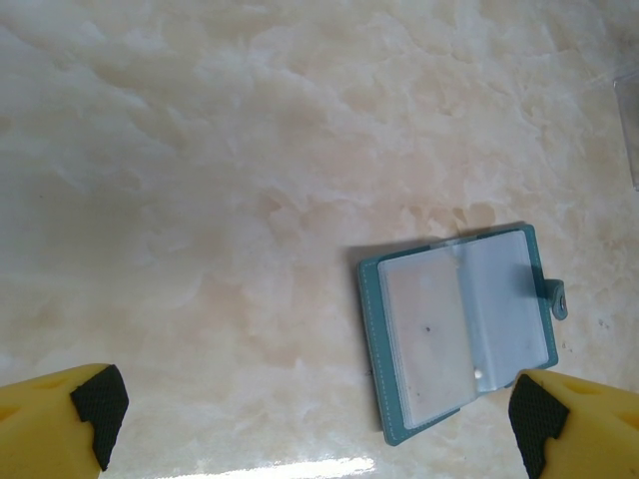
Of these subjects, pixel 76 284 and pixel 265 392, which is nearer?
pixel 76 284

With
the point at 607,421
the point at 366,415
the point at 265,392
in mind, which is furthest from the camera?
the point at 366,415

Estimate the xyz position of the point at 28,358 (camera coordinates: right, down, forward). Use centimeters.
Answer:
(-11.5, 4.7, 15.7)

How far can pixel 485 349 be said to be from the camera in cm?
25.0

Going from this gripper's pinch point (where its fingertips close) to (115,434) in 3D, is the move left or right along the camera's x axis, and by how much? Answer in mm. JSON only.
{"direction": "left", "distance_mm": 47}

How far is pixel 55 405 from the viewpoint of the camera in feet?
0.233

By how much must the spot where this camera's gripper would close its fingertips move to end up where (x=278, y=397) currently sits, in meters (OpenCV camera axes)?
(-0.018, 0.044, 0.105)

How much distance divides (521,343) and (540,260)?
6.9 cm

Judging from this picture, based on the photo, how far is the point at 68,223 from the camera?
16.7 cm

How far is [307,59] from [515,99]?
0.175 m

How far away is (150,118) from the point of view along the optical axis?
0.605ft

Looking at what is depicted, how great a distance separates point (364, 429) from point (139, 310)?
0.137 metres

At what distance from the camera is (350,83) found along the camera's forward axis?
9.25 inches

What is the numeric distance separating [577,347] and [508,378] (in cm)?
9.0

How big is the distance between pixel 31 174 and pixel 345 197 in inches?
5.95

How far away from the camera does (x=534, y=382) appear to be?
0.275ft

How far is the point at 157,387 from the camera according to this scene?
0.176 m

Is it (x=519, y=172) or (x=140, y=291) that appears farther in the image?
(x=519, y=172)

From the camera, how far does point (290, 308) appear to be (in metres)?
0.206

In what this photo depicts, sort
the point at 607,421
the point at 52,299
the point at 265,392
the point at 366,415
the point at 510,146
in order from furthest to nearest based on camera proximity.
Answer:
1. the point at 510,146
2. the point at 366,415
3. the point at 265,392
4. the point at 52,299
5. the point at 607,421

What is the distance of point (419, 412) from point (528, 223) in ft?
0.544

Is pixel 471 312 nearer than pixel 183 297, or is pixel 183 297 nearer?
pixel 183 297

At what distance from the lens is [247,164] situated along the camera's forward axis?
0.203m

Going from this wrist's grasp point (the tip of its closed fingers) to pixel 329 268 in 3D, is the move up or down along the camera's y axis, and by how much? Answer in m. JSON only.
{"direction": "up", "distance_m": 0.020}

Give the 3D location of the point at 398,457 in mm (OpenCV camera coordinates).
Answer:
(50, 124, 226)

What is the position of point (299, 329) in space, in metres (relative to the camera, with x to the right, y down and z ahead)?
(-0.007, 0.046, 0.207)

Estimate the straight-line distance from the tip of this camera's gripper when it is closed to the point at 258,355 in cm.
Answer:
10.9
